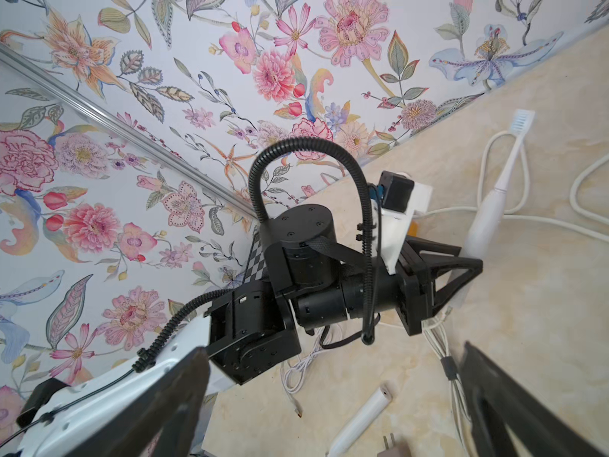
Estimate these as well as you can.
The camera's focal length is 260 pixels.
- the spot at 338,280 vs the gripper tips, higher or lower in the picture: higher
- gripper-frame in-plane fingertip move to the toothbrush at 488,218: 0.161 m to the right, then 0.031 m down
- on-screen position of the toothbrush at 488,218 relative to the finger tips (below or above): above
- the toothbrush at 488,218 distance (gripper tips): 0.243 m
